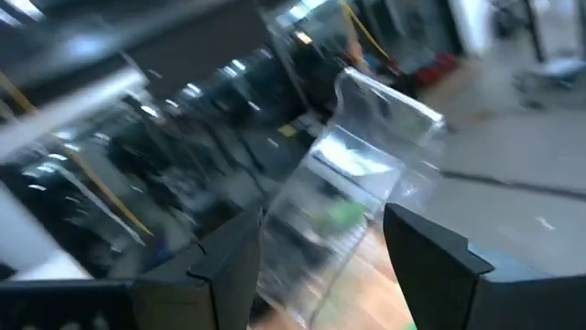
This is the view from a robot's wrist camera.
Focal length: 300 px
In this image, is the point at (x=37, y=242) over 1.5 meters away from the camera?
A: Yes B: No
A
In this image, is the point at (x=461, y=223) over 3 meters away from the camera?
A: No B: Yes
A
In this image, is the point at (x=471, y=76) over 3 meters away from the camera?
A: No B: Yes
B
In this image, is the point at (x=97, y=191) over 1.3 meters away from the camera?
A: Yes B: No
A
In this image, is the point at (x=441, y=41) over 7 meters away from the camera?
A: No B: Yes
A
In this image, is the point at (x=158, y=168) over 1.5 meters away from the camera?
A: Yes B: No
A
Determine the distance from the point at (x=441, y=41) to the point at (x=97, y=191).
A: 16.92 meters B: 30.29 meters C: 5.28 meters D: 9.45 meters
C
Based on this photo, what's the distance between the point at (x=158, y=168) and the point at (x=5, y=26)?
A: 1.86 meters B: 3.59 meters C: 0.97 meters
A
